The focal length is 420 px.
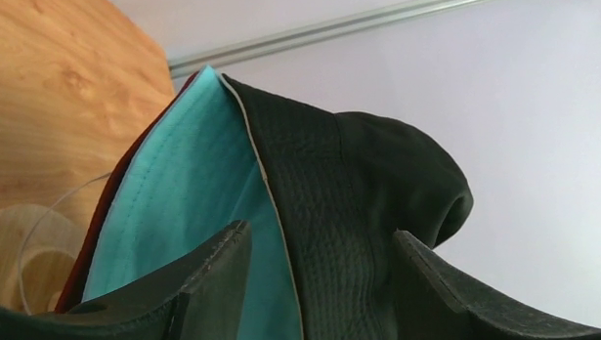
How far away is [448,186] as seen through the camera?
0.203 metres

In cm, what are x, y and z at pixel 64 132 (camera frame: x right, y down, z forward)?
(-21.3, -3.4, 39.0)

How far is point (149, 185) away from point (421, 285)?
0.388 feet

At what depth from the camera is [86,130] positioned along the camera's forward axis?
0.431 m

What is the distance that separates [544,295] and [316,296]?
0.877 metres

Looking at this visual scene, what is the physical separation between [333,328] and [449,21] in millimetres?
846

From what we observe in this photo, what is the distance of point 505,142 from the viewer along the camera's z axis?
2.815 ft

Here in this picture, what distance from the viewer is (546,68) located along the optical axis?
33.69 inches

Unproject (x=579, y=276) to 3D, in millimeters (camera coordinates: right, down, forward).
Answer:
(584, 222, 841)

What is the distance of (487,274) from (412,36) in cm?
51.9

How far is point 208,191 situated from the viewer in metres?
0.192

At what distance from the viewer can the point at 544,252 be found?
847mm

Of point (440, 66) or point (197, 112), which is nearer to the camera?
point (197, 112)

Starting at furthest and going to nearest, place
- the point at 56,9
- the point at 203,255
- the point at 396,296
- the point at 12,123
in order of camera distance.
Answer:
the point at 56,9
the point at 12,123
the point at 396,296
the point at 203,255

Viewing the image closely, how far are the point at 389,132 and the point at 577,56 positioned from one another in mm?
848

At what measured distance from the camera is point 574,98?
85.1 cm

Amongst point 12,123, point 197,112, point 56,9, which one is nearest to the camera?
point 197,112

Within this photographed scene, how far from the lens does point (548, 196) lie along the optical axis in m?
0.849

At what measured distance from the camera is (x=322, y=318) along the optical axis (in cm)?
16.5

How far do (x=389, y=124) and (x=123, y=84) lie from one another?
17.21 inches

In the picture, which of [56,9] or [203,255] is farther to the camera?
[56,9]

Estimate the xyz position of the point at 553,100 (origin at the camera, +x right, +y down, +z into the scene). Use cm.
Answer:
(52.9, -14.6, 85.3)

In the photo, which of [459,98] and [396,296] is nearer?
[396,296]
